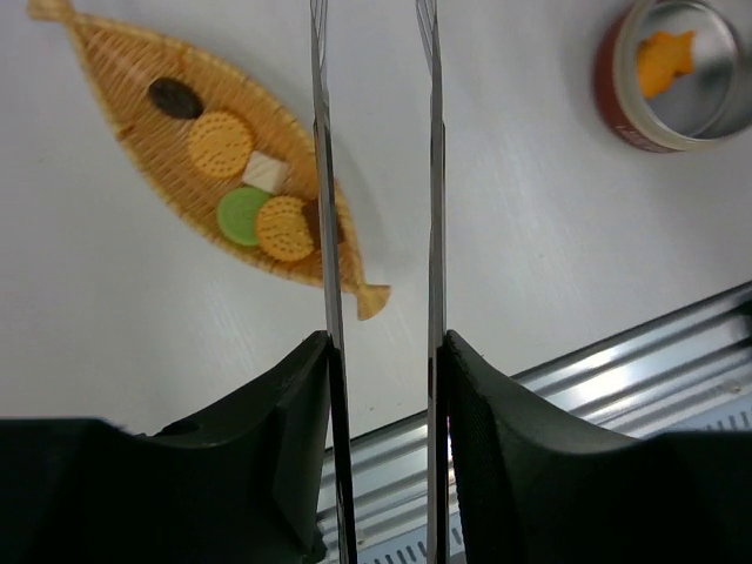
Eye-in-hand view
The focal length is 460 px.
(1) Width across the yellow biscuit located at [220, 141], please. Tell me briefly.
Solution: Probably around 1.8 in.
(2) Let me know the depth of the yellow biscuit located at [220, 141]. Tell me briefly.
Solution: Estimated at 13.0 in.
